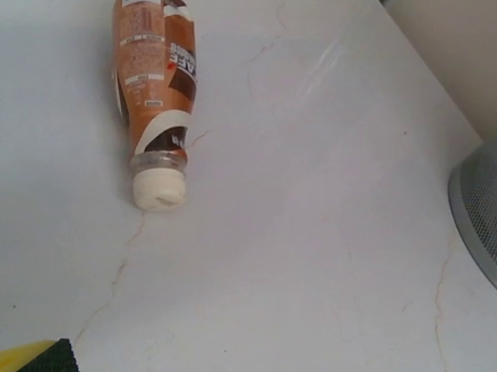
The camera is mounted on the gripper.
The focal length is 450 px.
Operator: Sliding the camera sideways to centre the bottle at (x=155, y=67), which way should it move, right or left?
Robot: left
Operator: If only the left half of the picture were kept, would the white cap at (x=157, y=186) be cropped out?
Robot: no
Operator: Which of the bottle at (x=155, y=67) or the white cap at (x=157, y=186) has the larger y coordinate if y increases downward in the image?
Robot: the white cap
